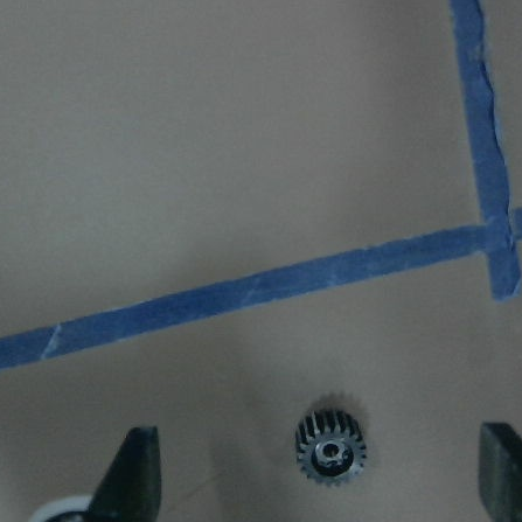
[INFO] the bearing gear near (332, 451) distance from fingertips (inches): 0.7
